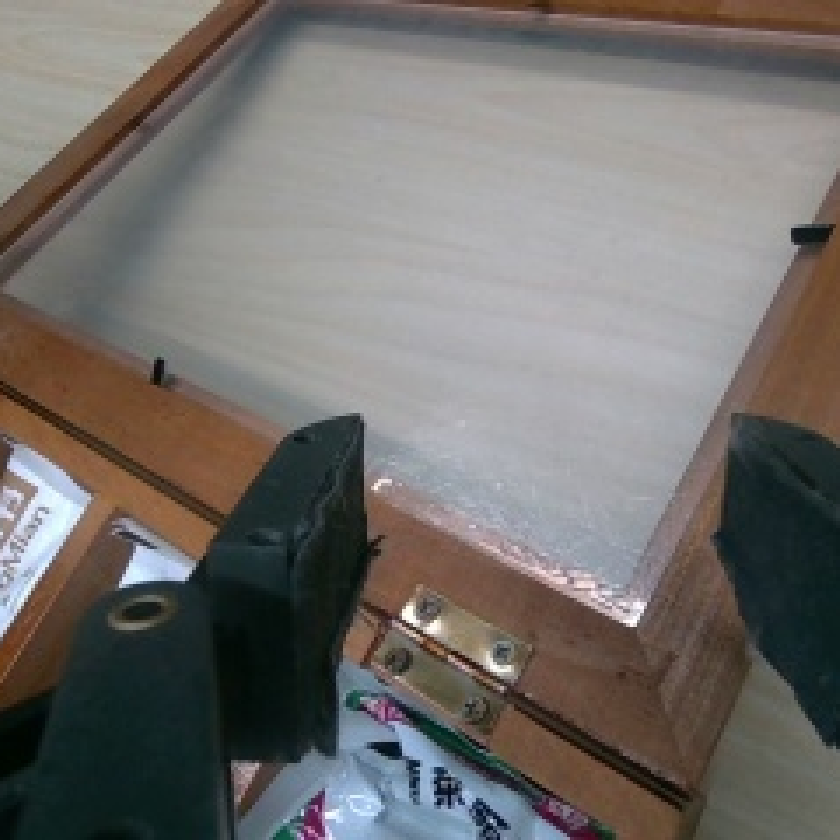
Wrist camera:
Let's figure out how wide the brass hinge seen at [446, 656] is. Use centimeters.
1.6

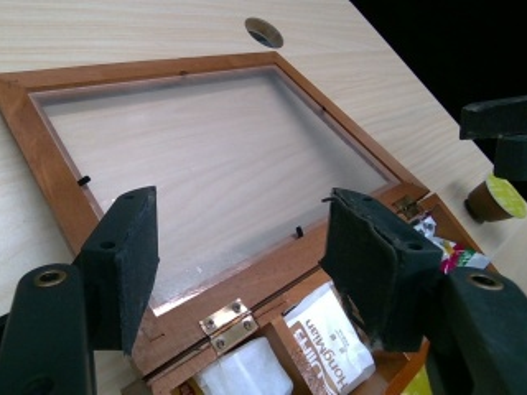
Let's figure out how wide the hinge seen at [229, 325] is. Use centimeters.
1.5

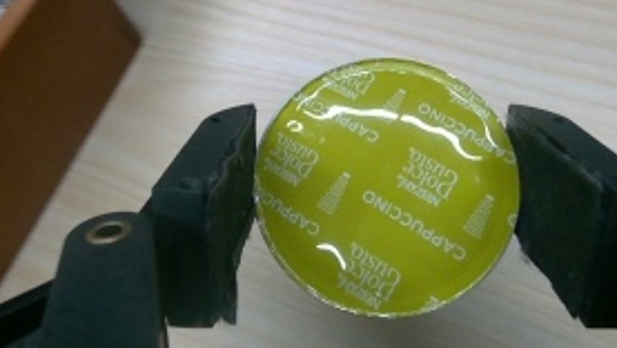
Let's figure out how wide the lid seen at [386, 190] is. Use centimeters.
4.8

